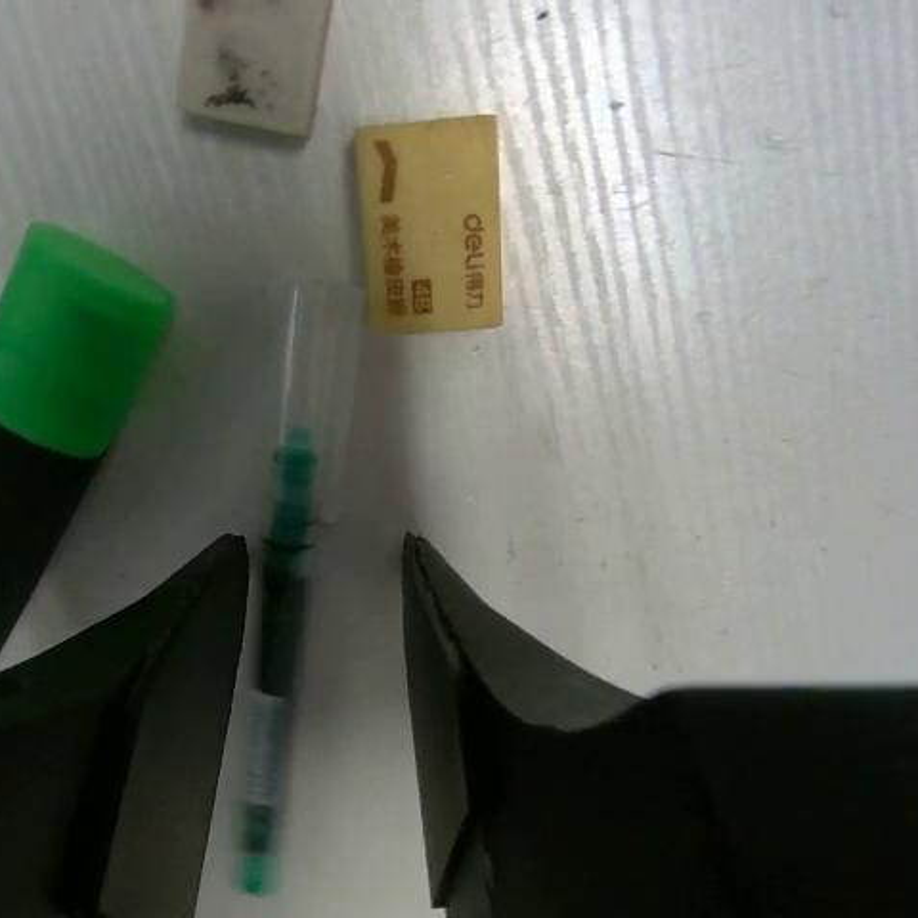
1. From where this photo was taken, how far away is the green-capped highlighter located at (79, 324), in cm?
12.1 cm
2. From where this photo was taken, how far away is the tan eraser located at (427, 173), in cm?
11.5 cm
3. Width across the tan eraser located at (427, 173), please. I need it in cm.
2.1 cm
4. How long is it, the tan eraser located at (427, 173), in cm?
3.1 cm
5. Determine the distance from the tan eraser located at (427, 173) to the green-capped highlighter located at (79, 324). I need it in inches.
2.4 in
